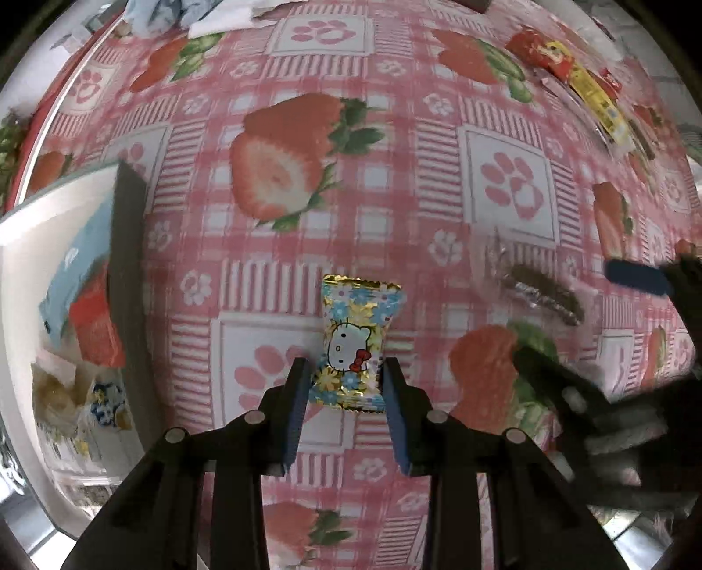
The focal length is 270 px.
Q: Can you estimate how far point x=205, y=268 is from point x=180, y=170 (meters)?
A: Estimated: 0.072 m.
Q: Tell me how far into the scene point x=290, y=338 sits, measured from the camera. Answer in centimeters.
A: Roughly 13.9 cm from the viewpoint.
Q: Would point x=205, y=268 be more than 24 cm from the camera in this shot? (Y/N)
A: N
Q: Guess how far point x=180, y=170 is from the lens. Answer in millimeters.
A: It's roughly 138 mm from the lens.
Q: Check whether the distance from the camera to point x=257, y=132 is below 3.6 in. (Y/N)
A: N
